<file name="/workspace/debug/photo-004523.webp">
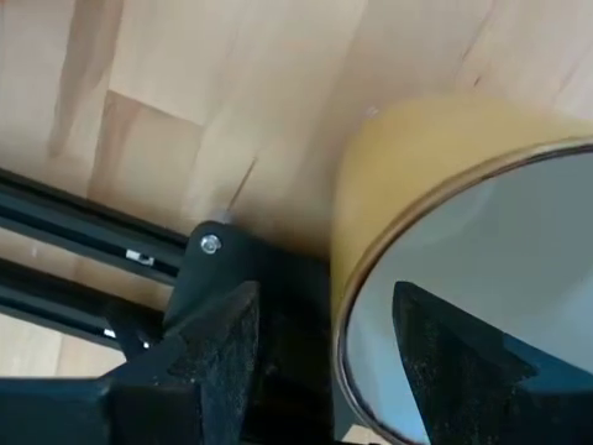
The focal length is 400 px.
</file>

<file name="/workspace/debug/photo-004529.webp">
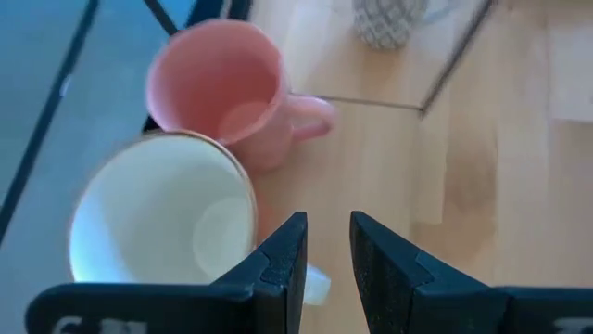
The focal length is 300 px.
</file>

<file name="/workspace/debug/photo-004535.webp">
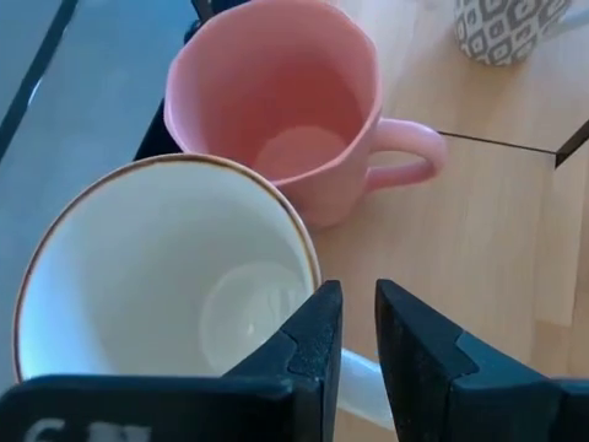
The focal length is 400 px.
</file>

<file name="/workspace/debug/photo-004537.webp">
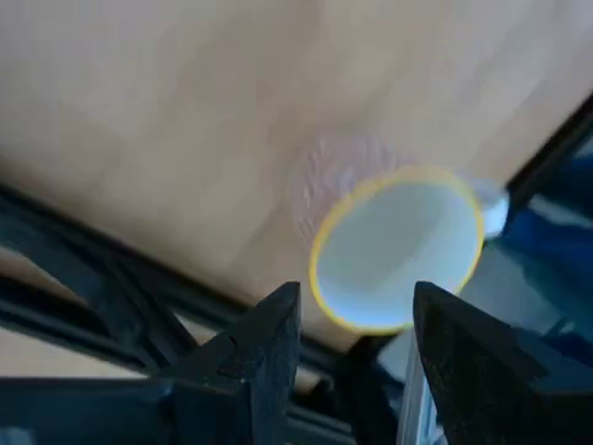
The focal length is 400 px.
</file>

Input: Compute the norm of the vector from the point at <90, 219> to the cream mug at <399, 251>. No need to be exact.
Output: About 0.19 meters
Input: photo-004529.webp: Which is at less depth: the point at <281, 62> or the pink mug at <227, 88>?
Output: The point at <281, 62>
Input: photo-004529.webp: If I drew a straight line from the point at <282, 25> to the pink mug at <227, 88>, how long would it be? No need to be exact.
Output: About 0.17 meters
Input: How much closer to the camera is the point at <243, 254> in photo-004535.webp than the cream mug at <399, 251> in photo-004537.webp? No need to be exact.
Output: 0.03 meters
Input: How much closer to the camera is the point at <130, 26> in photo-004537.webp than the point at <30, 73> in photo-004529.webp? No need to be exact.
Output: 1.06 meters
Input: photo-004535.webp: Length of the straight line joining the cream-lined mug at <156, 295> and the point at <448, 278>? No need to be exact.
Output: About 0.15 meters
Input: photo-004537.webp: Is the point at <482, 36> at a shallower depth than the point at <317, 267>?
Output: No
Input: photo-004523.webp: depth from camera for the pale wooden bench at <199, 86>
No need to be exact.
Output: About 0.18 meters
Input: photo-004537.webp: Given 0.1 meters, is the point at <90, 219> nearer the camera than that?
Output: No
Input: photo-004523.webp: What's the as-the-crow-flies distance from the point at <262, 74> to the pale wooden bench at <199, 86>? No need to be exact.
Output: About 0.03 meters
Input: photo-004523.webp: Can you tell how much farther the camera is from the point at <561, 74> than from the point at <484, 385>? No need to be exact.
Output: About 0.11 meters
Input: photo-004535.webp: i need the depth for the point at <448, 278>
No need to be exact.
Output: About 0.22 meters
